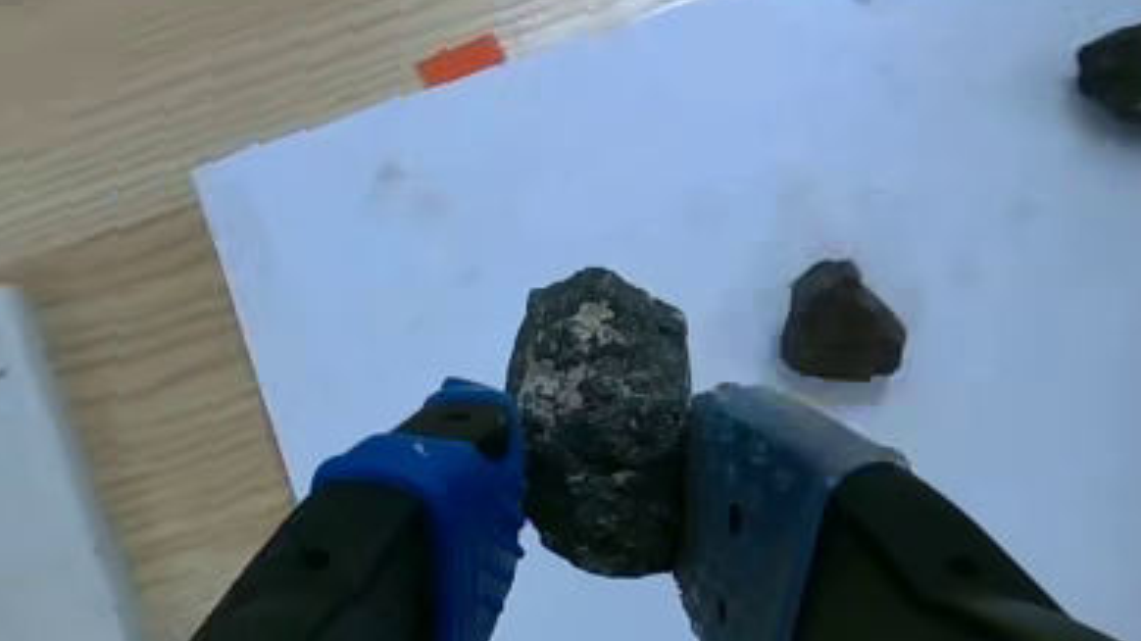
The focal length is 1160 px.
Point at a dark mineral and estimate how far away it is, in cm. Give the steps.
Location: (601, 354)
Edge pixels: (598, 269), (598, 571)
Size in the image = 571 - 269 = 302 px
Real size ≈ 3.8 cm
Depth = focal length × real size / size in the image = 1160 × 3.8 / 302 = 14.6 cm
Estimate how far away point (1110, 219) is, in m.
0.263
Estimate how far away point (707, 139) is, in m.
0.266
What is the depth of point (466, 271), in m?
0.262
